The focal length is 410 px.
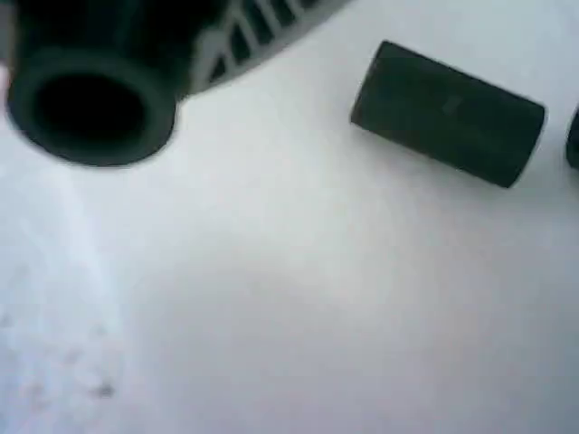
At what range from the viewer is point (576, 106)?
15.5 cm

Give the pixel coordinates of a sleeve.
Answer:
(90, 104)
